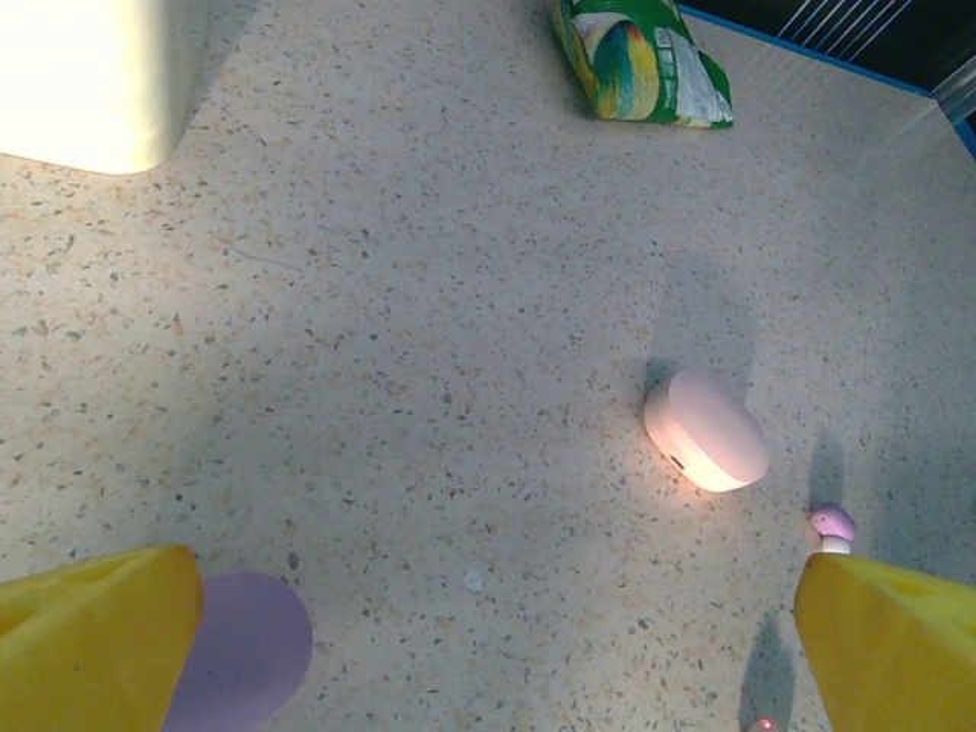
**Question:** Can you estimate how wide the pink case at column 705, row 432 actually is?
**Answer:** About 5.7 centimetres, judging by the image.

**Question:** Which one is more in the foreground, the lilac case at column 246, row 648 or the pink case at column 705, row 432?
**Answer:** The lilac case is the nearer one.

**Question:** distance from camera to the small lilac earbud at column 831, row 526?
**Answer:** Approximately 28.3 centimetres.

